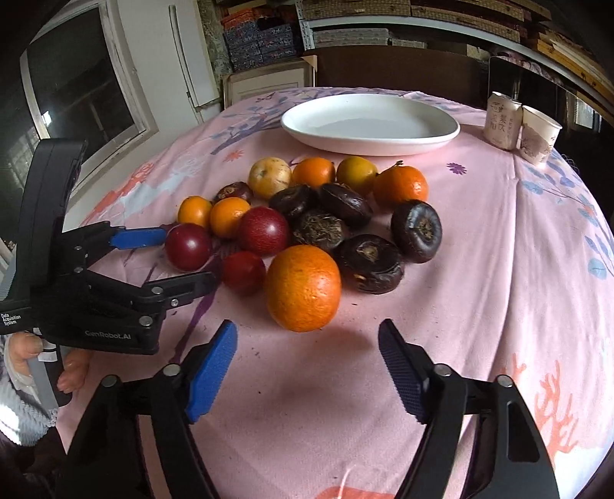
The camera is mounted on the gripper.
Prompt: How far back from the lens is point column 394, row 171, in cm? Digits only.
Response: 16.5

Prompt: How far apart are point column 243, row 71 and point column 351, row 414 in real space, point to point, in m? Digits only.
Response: 1.660

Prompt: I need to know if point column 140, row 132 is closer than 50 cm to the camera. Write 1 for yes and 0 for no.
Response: 0

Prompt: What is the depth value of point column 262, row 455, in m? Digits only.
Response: 0.089

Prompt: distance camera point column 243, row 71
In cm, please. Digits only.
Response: 108.1

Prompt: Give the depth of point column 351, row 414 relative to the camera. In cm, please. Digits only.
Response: 9.9

